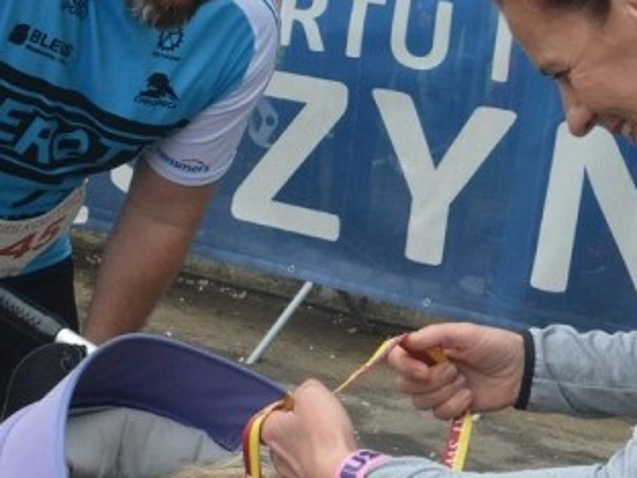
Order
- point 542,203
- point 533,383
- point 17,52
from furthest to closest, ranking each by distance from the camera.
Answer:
point 542,203, point 17,52, point 533,383

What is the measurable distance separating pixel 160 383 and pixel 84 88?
1.75 feet

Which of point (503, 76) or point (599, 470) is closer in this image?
point (599, 470)

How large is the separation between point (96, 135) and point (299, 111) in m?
3.67

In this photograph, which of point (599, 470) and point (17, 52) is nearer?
point (599, 470)

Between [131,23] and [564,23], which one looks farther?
[131,23]

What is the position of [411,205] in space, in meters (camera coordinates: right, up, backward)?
(0.32, 0.12, -6.43)

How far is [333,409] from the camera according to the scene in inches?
76.5

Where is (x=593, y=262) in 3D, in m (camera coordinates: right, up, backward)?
(0.90, -0.08, -6.01)

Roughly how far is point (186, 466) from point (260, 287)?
16.0ft

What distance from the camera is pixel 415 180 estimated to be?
6415mm

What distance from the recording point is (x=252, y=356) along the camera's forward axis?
652 cm

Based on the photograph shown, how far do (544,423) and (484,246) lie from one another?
64 cm

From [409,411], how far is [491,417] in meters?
0.28

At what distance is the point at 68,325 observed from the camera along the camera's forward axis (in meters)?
3.16

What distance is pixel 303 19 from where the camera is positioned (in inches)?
262

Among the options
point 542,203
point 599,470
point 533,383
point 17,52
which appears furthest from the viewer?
point 542,203

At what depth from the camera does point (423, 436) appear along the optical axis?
231 inches

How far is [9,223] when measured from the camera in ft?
10.1

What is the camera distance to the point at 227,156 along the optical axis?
3223 millimetres

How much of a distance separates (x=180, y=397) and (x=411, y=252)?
3782mm

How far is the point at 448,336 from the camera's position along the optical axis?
2.29m

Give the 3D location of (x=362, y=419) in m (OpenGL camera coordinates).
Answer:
(0.14, -0.59, -6.01)
